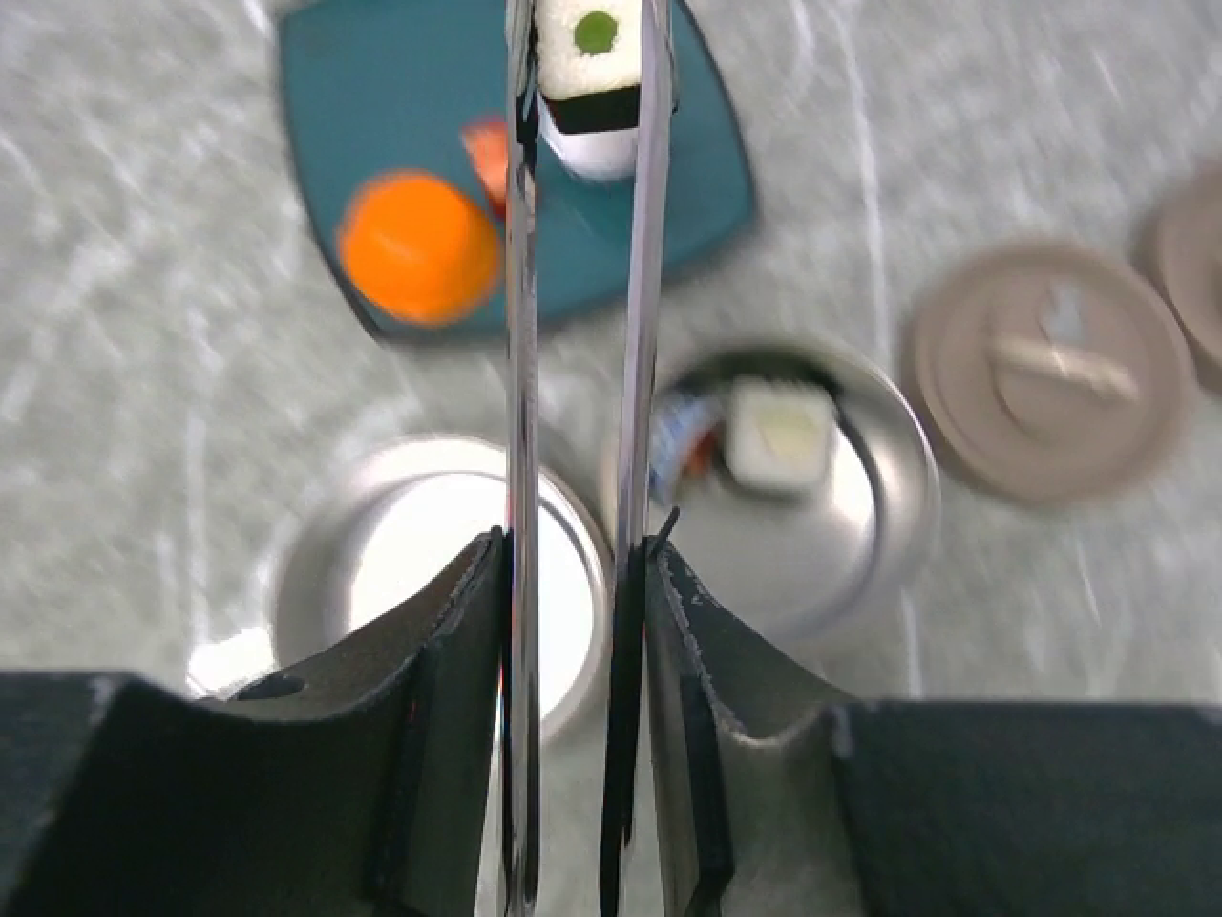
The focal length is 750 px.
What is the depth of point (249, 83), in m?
0.342
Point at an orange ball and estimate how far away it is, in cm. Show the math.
Pixel: (417, 243)
Edge pixels: (355, 198), (484, 301)
Size in the image = sqrt((484 - 355)^2 + (301 - 198)^2) = 165 px
Real size ≈ 6.3 cm
Distance = focal length * real size / size in the image = 750 * 6.3 / 165 = 28.6 cm
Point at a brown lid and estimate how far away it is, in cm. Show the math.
Pixel: (1051, 363)
Edge pixels: (989, 254), (1107, 490)
Size in the image = sqrt((1107 - 989)^2 + (490 - 254)^2) = 264 px
Real size ≈ 10.8 cm
Distance = focal length * real size / size in the image = 750 * 10.8 / 264 = 30.7 cm
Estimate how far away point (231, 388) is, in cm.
31.2
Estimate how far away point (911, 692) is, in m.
0.292
